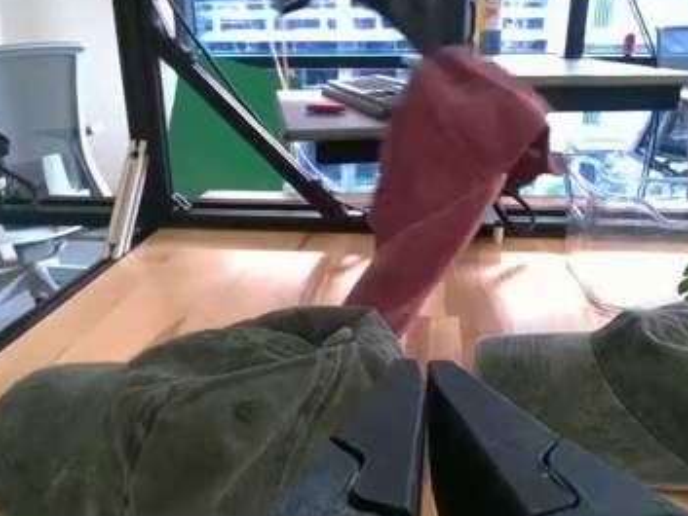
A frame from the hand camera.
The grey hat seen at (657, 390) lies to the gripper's right.
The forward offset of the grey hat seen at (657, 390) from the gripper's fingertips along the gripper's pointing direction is 0.221 metres.
